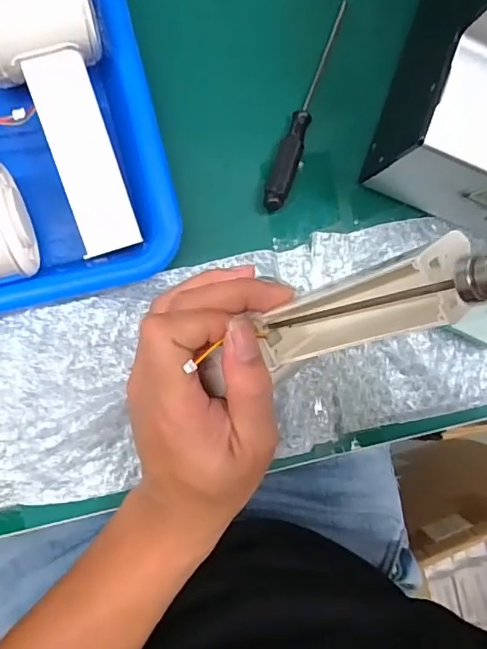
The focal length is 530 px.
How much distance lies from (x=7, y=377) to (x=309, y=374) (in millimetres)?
176

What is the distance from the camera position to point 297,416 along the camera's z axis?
319 millimetres

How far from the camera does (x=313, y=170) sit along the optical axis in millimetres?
332

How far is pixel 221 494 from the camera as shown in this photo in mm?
246

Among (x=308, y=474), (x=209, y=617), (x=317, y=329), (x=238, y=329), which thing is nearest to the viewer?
(x=238, y=329)

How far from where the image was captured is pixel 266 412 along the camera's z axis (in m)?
0.24

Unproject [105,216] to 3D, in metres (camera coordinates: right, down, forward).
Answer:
(-0.073, -0.057, 0.280)

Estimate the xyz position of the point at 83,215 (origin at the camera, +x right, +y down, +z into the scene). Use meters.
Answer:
(-0.084, -0.057, 0.276)

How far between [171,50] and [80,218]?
0.13 meters

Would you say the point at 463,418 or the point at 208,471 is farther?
the point at 463,418

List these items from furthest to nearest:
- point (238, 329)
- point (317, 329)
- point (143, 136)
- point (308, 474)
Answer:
1. point (308, 474)
2. point (143, 136)
3. point (317, 329)
4. point (238, 329)

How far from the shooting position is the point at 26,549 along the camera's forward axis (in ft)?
1.41

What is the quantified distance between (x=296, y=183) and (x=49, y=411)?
0.20 m

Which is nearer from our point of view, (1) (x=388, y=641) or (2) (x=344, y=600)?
(1) (x=388, y=641)

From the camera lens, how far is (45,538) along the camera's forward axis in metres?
0.43

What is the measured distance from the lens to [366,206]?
1.103 feet

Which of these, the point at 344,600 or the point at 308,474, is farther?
the point at 308,474

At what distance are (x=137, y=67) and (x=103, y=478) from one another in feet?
0.75

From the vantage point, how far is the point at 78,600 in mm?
272

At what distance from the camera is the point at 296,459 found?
32.0 centimetres

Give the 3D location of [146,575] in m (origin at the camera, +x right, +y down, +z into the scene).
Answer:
(-0.050, 0.129, 0.267)

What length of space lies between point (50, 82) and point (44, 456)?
0.646 feet

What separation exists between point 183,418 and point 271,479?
271 mm
